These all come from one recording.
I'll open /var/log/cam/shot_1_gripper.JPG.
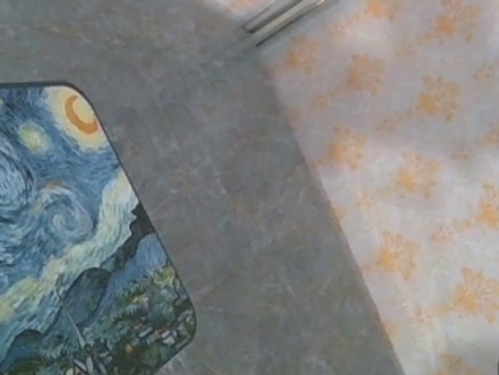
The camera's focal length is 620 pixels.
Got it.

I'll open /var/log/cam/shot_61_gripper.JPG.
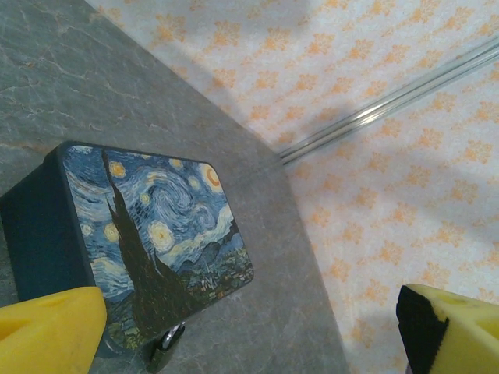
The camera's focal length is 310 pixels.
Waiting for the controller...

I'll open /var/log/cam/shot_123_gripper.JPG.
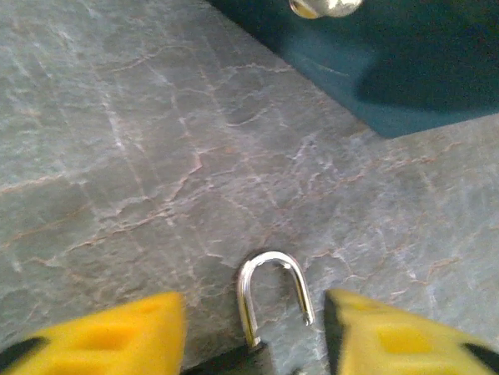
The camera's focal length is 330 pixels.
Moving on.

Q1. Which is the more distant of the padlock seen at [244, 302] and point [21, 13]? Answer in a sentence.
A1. Between the padlock seen at [244, 302] and point [21, 13], the object deeper in the scene is the padlock seen at [244, 302].

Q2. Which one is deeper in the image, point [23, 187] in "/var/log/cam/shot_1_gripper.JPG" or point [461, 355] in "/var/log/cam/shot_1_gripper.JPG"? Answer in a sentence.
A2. When point [461, 355] in "/var/log/cam/shot_1_gripper.JPG" and point [23, 187] in "/var/log/cam/shot_1_gripper.JPG" are compared by camera distance, the farther is point [461, 355] in "/var/log/cam/shot_1_gripper.JPG".

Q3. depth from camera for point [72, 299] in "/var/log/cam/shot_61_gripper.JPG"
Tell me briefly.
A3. The camera depth at point [72, 299] in "/var/log/cam/shot_61_gripper.JPG" is 3.2 in.

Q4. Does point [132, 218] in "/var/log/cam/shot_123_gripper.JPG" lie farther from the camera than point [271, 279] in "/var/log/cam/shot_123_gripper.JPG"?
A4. nope

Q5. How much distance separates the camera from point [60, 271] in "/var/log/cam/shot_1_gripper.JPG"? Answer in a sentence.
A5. The distance between the lens and point [60, 271] in "/var/log/cam/shot_1_gripper.JPG" is 8.8 in.

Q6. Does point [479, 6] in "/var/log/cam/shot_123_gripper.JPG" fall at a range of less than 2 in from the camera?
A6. nope

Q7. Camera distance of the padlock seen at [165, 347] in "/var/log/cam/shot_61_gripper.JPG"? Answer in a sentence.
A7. The padlock seen at [165, 347] in "/var/log/cam/shot_61_gripper.JPG" lies at roughly 9.3 in from the camera.

